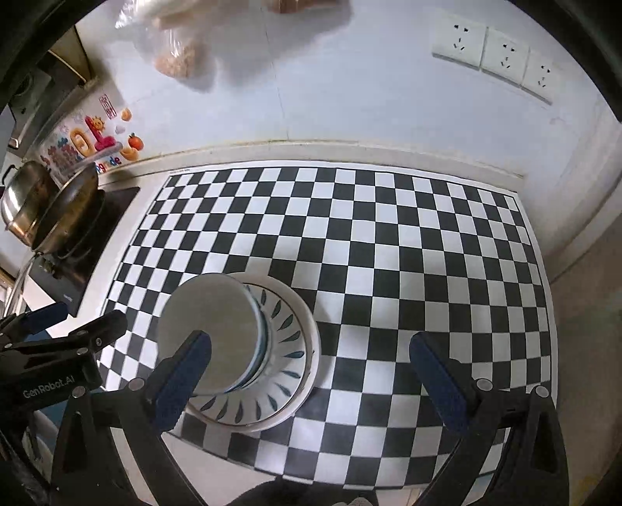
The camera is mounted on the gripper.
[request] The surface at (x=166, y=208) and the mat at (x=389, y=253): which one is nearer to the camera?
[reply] The mat at (x=389, y=253) is nearer.
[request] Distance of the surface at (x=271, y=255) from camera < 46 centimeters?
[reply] Yes.
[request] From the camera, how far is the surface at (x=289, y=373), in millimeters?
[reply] Maybe 241 millimeters.
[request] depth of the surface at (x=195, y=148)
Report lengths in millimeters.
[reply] The camera is 481 millimeters from the surface at (x=195, y=148).
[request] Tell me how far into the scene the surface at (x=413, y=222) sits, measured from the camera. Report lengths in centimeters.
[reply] 36 centimeters.
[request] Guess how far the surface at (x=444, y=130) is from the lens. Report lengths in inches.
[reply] Close to 13 inches.
